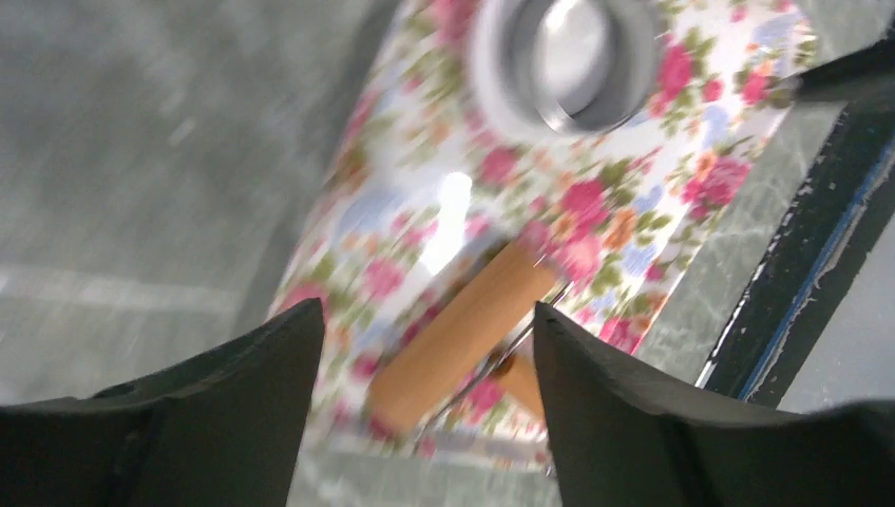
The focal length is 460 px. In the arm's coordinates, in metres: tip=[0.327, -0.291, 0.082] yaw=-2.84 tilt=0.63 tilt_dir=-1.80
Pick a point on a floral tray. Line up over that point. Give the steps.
Floral tray: pixel (439, 189)
Going straight down, the gripper lands at: (381, 243)
Gap right in the picture ≈ 0.027 m
Gap up in the picture ≈ 0.024 m
Picture right, in the arm's axes = (cos(yaw), sin(yaw)) = (cos(-2.84), sin(-2.84)) = (-0.955, -0.297)
Picture up, in the arm's axes = (-sin(yaw), cos(yaw)) = (0.297, -0.955)
Move = gap right * picture right + gap up * picture up = 0.027 * (-0.955, -0.297) + 0.024 * (0.297, -0.955) = (-0.019, -0.031) m
New position = tip + move = (0.327, -0.291) + (-0.019, -0.031) = (0.308, -0.322) m
Length of the move = sqrt((-0.019)^2 + (-0.031)^2) = 0.036 m
Lined up already (within 0.02 m)? 0.036 >= 0.02, so no
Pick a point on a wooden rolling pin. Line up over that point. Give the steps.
Wooden rolling pin: pixel (430, 367)
Going straight down, the gripper lands at: (381, 243)
Gap right in the picture ≈ 0.015 m
Gap up in the picture ≈ -0.055 m
Picture right, in the arm's axes = (cos(yaw), sin(yaw)) = (cos(-2.84), sin(-2.84)) = (-0.955, -0.297)
Picture up, in the arm's axes = (-sin(yaw), cos(yaw)) = (0.297, -0.955)
Move = gap right * picture right + gap up * picture up = 0.015 * (-0.955, -0.297) + (-0.055) * (0.297, -0.955) = (-0.031, 0.048) m
New position = tip + move = (0.327, -0.291) + (-0.031, 0.048) = (0.296, -0.243) m
Length of the move = sqrt((-0.031)^2 + 0.048^2) = 0.057 m
Lined up already (within 0.02 m)? 0.057 >= 0.02, so no
